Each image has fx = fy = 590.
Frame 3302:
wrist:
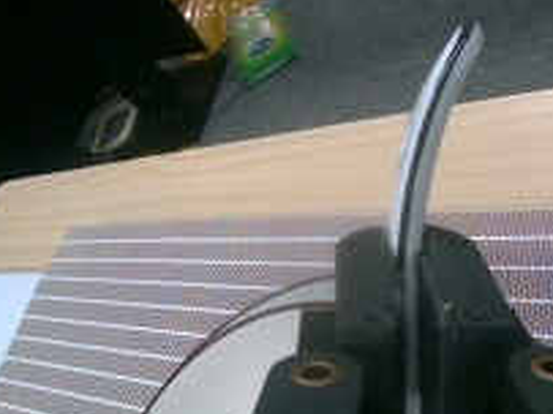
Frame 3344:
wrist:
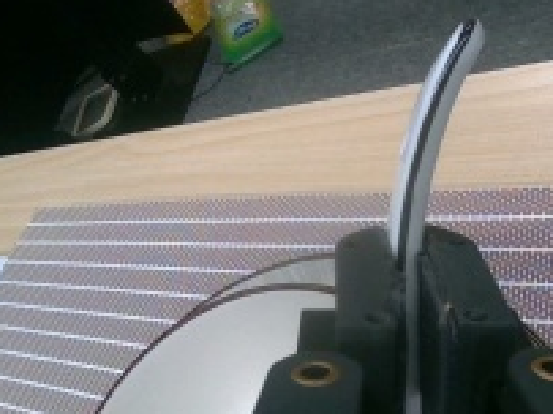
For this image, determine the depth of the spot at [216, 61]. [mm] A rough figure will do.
1604
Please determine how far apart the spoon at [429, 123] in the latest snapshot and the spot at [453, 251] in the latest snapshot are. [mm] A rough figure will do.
24
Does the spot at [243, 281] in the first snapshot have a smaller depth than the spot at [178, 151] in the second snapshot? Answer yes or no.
Yes
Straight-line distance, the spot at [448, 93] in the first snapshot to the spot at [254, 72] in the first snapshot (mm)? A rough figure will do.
1484
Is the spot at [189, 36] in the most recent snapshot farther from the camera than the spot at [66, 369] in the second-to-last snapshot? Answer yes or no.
Yes
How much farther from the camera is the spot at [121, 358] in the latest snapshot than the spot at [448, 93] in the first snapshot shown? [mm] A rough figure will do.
169
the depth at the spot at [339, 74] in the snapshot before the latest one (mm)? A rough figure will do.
1389
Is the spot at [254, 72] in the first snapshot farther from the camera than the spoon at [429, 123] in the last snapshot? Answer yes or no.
Yes
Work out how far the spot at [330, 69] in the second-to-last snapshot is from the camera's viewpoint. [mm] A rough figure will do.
1418
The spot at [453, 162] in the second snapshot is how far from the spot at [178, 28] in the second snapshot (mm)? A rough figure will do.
1400
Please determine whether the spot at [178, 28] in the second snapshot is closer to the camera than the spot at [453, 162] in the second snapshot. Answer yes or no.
No
